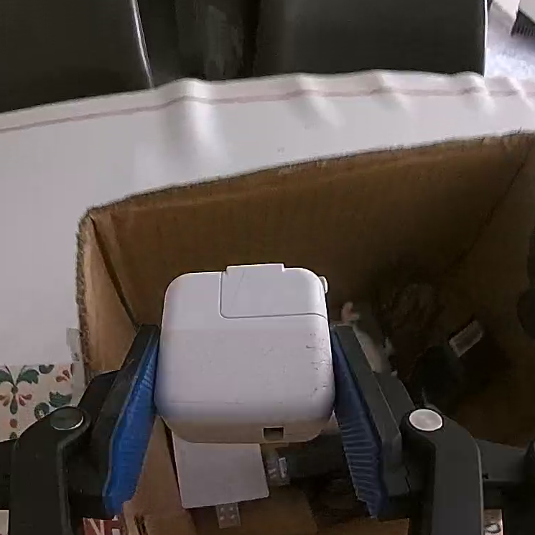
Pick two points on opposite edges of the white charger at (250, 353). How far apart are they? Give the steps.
Real span ≈ 4.2 cm
Edge pixels: (158, 357), (330, 351)
Apparent span = √((330 − 158)² + (357 − 351)²) = 172 px
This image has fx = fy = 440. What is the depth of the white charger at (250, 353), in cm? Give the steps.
Distance = focal length × real span ÷ apparent span = 440 × 4.2 ÷ 172 = 10.7 cm
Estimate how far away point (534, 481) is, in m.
0.055
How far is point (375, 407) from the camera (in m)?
0.081
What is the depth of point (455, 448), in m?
0.064
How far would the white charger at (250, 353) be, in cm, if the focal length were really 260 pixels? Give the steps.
Distance = focal length × real span ÷ apparent span = 260 × 4.2 ÷ 172 = 6.3 cm
